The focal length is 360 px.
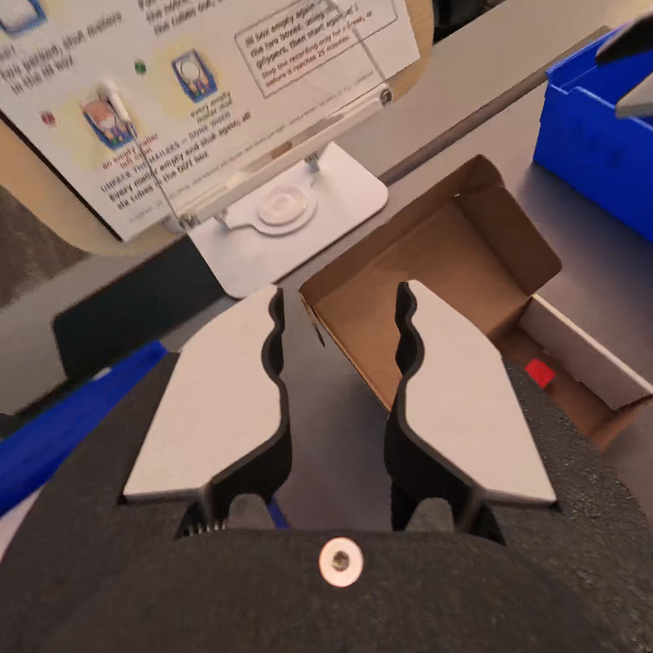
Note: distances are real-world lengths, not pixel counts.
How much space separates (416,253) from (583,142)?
21.9 centimetres

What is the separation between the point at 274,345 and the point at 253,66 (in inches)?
9.65

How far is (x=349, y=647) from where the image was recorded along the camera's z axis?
1.72 inches

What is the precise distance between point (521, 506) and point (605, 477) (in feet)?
0.059

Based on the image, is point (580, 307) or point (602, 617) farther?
point (580, 307)

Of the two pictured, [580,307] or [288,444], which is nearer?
[288,444]

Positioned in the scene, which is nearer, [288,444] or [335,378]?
[288,444]

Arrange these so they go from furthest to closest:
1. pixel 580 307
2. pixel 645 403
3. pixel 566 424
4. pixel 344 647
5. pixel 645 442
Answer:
pixel 580 307 → pixel 645 442 → pixel 645 403 → pixel 566 424 → pixel 344 647

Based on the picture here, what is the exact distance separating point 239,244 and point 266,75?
0.205 m

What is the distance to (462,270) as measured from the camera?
0.907ft

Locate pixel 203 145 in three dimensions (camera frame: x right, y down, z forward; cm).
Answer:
(-8.9, -13.2, 25.9)

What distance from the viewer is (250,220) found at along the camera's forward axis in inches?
17.25

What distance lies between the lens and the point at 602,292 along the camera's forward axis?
322mm

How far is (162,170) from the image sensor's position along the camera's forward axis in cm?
25.6

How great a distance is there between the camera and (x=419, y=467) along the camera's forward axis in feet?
0.229

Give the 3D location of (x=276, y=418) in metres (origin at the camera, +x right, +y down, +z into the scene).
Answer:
(-0.010, 0.019, 0.076)

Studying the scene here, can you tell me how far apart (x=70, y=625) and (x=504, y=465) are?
0.222ft

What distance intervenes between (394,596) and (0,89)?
30.1 centimetres

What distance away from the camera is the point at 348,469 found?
1.017ft

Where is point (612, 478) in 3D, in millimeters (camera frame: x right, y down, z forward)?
(52, 27, 63)

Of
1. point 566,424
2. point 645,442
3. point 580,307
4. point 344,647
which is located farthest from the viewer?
point 580,307

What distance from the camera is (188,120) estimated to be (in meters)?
0.249

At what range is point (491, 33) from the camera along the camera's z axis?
50.5cm
